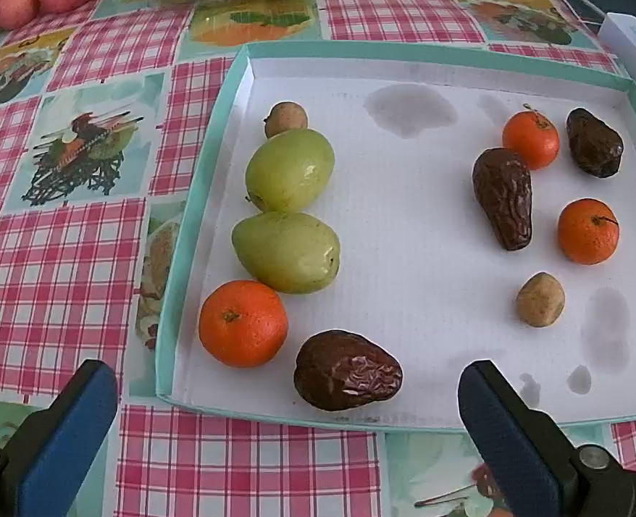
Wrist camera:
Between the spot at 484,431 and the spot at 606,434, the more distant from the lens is the spot at 606,434.
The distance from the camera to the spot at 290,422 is one hundred seventy-one millimetres.
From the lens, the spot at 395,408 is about one hundred ninety-six millimetres away.
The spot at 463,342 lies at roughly two hundred nine millimetres from the camera.
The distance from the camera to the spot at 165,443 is one hundred ninety-two millimetres.
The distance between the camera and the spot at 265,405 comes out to one hundred ninety-nine millimetres.
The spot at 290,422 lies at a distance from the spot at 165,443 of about sixty-nine millimetres.
